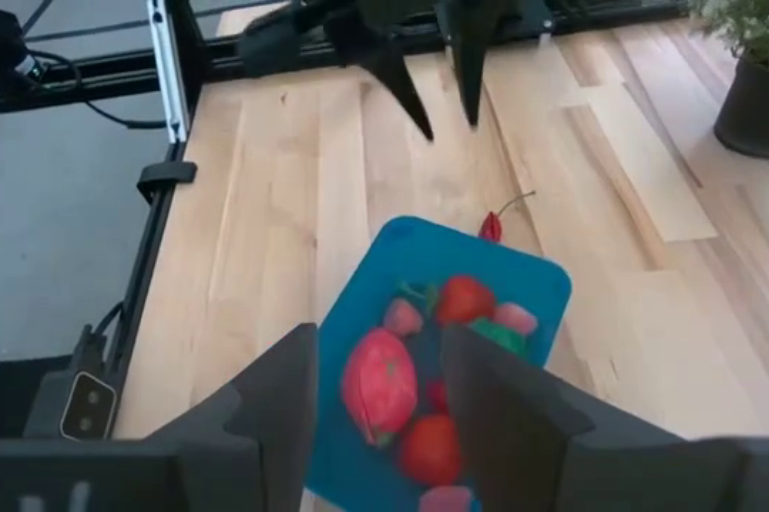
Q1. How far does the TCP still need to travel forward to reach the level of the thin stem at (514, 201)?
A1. 0.301 m

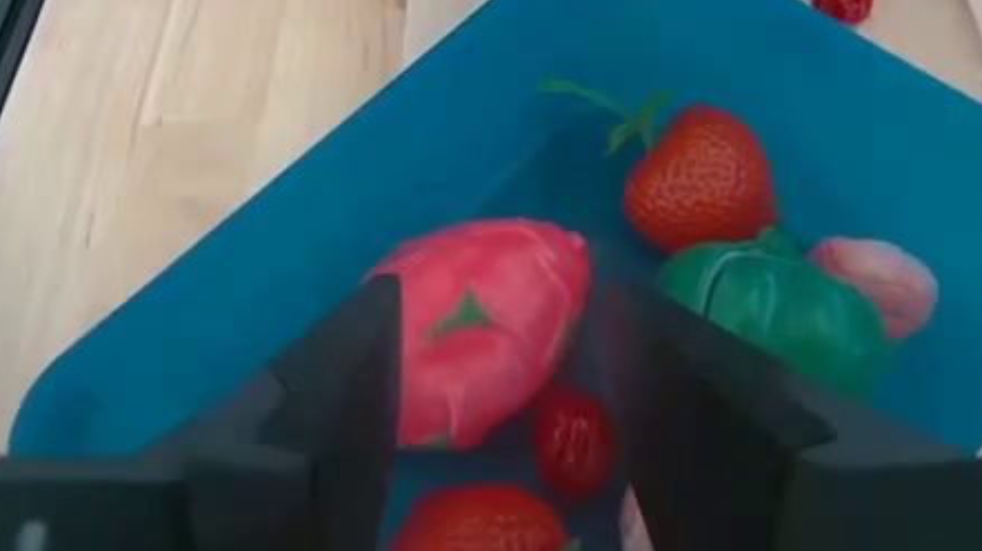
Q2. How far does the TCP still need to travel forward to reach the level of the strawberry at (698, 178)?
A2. 0.069 m

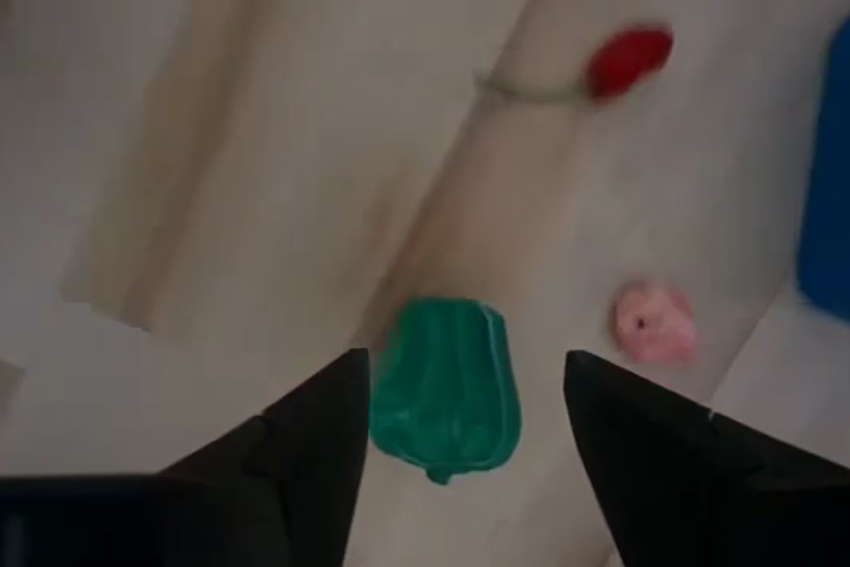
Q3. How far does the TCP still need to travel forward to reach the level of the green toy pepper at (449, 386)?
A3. 0.037 m

